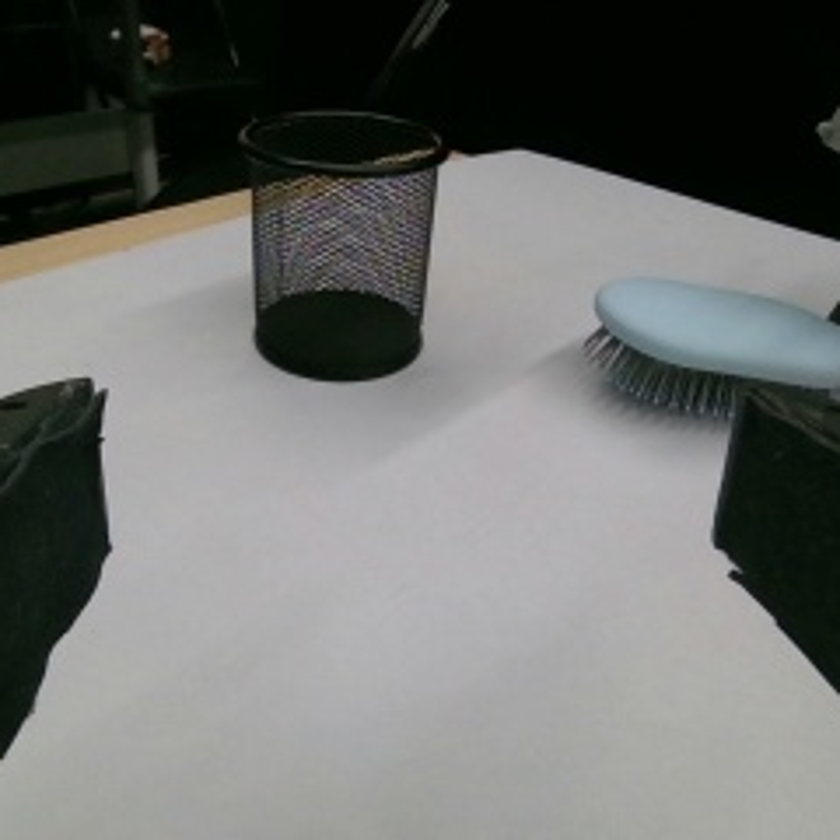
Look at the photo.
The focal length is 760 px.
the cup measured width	8 cm
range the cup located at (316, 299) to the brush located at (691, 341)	16 cm
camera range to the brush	32 cm
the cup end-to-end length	13 cm
